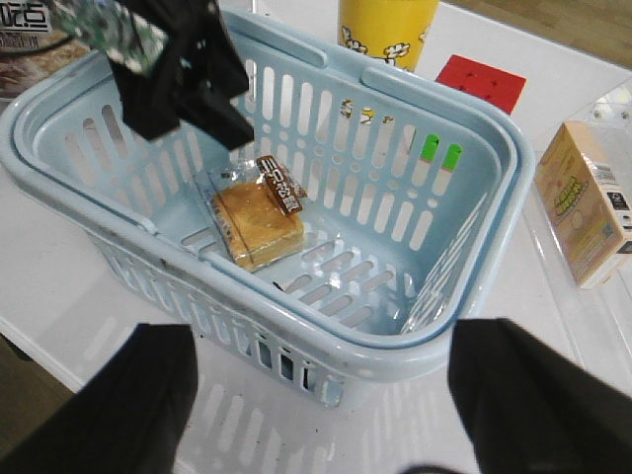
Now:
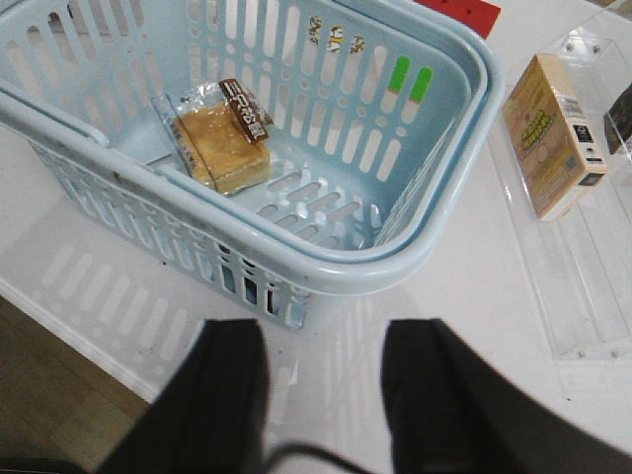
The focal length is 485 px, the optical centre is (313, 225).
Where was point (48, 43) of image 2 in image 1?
[101, 133]
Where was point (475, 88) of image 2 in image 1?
[505, 164]
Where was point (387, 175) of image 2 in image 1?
[420, 244]
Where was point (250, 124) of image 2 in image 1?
[284, 198]
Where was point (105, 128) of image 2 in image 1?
[149, 207]
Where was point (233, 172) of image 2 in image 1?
[268, 244]
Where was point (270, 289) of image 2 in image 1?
[306, 367]
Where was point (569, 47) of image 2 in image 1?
[597, 114]
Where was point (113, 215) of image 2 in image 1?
[154, 290]
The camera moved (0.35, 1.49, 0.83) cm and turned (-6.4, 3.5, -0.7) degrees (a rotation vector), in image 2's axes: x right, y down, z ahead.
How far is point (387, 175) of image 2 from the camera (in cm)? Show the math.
Match in image 1: (420, 244)
Lens distortion: small
Corrected for the turn = (420, 244) rotated by (6.4, -3.5, 0.7) degrees = (390, 191)
Shift in y = 191 - 175 = 16 px
Pixels from centre = 191 - 225 = -34 px
Depth = (focal length × move down - pixels from centre × move ahead) / shift = (485 × 1.49 - (-34) × 0.83) / 16 = (722.65 - (-28.22)) / 16 = 750.87 / 16 = 46.9 cm
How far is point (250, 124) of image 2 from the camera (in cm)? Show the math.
Match in image 1: (284, 198)
Lens distortion: small
Corrected for the turn = (284, 198) rotated by (6.4, -3.5, 0.7) degrees = (254, 142)
Shift in y = 142 - 124 = 18 px
Pixels from centre = 142 - 225 = -83 px
Depth = (focal length × move down - pixels from centre × move ahead) / shift = (485 × 1.49 - (-83) × 0.83) / 18 = (722.65 - (-68.89)) / 18 = 791.54 / 18 = 44.0 cm
